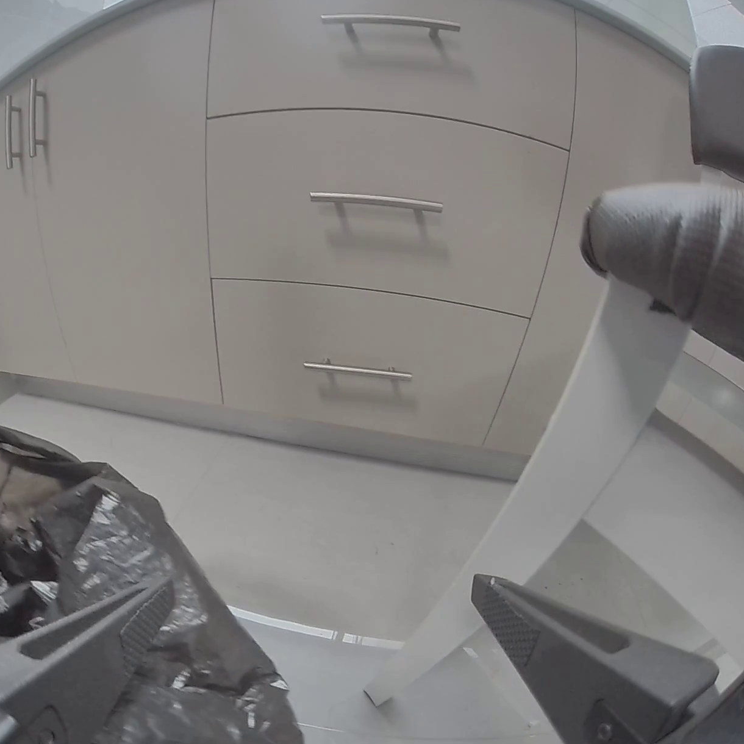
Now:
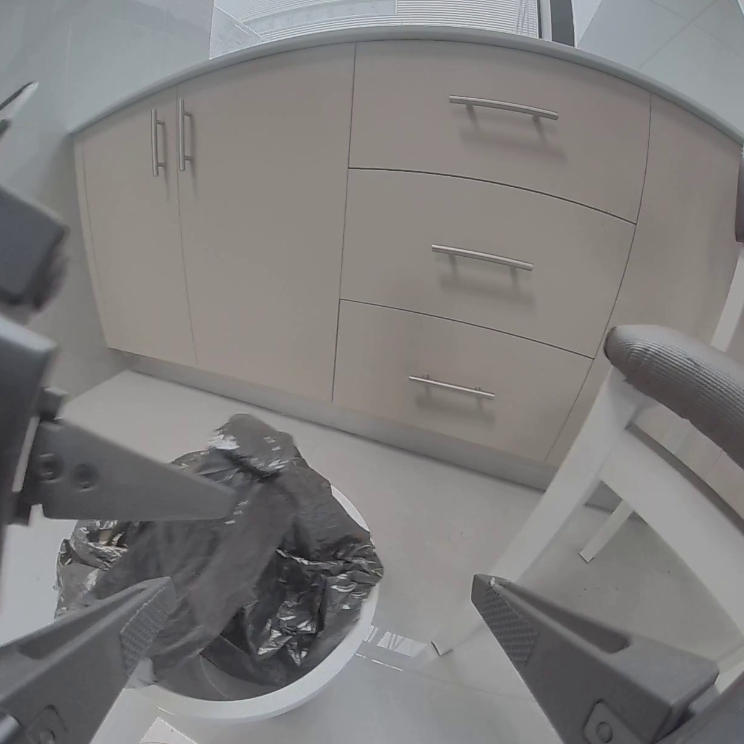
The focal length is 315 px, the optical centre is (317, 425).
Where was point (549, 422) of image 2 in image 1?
[484, 399]
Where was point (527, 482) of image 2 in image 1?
[470, 470]
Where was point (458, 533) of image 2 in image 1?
[390, 543]
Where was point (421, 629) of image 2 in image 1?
[351, 675]
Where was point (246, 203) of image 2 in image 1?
[100, 181]
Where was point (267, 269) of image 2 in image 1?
[129, 254]
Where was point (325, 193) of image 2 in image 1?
[183, 152]
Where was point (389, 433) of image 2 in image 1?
[301, 432]
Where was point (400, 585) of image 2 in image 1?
[323, 620]
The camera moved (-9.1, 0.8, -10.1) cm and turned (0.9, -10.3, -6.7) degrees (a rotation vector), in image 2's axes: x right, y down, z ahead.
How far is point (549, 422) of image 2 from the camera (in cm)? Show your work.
Match in image 1: (484, 399)
Lens distortion: too large to triangulate
Depth: about 50.0 cm
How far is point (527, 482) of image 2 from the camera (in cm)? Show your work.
Match in image 1: (470, 470)
Lens distortion: too large to triangulate
Depth: about 63.8 cm
